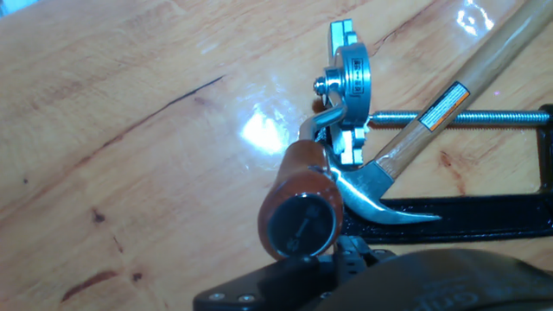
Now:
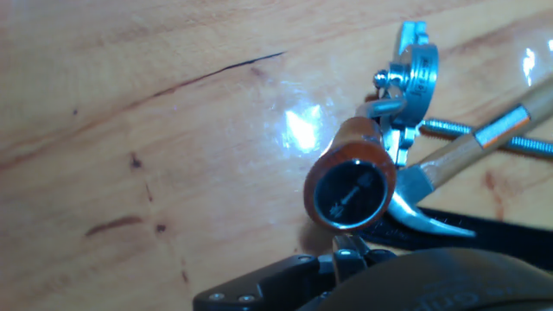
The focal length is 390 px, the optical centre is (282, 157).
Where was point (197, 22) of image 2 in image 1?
[130, 64]
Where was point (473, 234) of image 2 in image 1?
[439, 217]
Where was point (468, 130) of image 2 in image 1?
[415, 116]
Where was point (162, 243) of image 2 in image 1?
[141, 290]
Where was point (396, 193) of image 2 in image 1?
[358, 194]
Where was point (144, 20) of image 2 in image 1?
[76, 72]
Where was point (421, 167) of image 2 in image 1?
[377, 162]
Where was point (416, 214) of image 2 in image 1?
[382, 209]
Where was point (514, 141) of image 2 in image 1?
[459, 117]
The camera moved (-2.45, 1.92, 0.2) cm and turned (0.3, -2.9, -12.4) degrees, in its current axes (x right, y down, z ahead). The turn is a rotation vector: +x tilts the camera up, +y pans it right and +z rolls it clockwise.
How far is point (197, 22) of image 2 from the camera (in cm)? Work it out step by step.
In image 1: (130, 64)
Lens distortion: small
Without the rotation = (130, 64) rotated by (-0.3, 2.9, 12.4) degrees = (175, 40)
Shift in x = 175 - 197 = -22 px
Pixels from centre = 175 - 282 = -107 px
Depth = (focal length * move right - pixels from centre * move ahead) / shift = (390 * (-2.45) - (-107) * 0.2) / (-22) = (-955.5 - (-21.4)) / (-22) = -934.1 / (-22) = 42.5 cm
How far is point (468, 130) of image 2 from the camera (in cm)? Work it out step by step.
In image 1: (415, 116)
Lens distortion: small
Without the rotation = (415, 116) rotated by (-0.3, 2.9, 12.4) degrees = (443, 149)
Shift in x = 443 - 468 = -25 px
Pixels from centre = 443 - 282 = 161 px
Depth = (focal length * move right - pixels from centre * move ahead) / shift = (390 * (-2.45) - 161 * 0.2) / (-25) = (-955.5 - 32.2) / (-25) = -987.7 / (-25) = 39.5 cm
